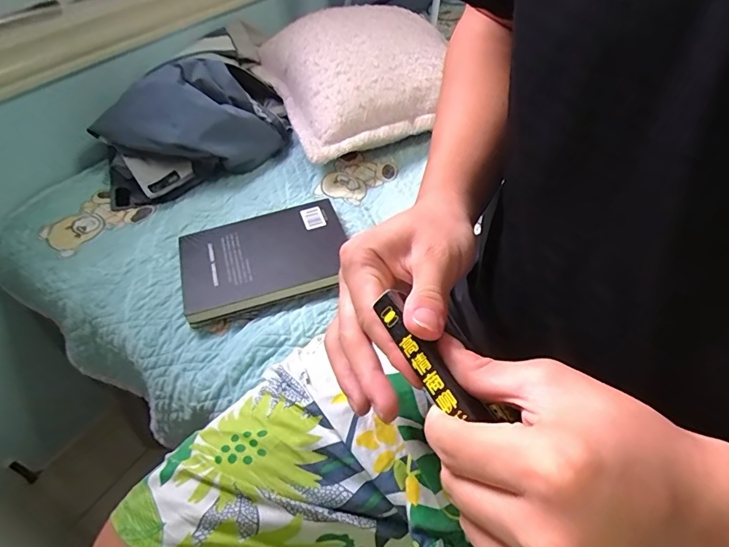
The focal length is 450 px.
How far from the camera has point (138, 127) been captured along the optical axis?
0.669 m

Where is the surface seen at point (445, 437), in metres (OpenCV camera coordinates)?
(0.032, 0.066, 0.182)

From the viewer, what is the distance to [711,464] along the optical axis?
16.4 cm

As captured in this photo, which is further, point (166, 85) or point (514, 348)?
point (166, 85)

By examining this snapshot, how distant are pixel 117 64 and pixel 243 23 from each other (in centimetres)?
27.8

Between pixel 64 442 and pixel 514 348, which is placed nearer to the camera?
pixel 514 348

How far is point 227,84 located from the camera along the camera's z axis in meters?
0.738

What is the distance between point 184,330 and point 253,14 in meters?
0.763

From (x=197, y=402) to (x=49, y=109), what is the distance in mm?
646

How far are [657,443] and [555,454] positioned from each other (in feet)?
0.150

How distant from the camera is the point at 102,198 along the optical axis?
0.740 metres

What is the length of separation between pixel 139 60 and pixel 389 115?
0.469 m

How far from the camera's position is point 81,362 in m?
0.636

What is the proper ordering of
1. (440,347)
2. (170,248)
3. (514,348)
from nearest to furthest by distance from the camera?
1. (440,347)
2. (514,348)
3. (170,248)

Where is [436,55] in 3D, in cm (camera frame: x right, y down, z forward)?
(12.7, -38.4, 80.1)

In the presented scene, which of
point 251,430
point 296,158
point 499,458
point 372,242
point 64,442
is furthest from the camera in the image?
point 64,442

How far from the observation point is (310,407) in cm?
34.6

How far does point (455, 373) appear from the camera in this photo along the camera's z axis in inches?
8.47

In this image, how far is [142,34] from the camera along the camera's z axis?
2.684 feet

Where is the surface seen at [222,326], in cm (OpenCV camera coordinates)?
(-16.8, 6.3, 53.9)

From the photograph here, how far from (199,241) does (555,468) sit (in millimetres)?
547

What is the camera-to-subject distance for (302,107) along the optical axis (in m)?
0.750

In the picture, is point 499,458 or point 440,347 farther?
point 440,347
